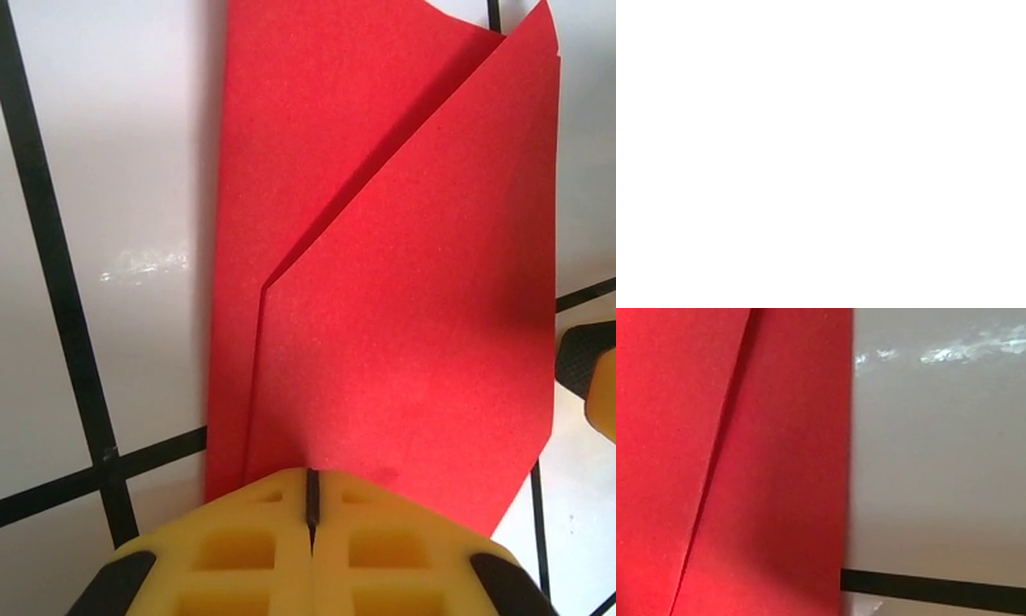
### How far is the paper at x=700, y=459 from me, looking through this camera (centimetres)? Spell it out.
Ten centimetres

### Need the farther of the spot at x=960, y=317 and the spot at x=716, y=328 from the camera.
The spot at x=716, y=328

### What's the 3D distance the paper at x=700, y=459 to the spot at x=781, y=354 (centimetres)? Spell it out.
Three centimetres

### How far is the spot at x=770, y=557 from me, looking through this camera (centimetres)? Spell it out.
Ten centimetres

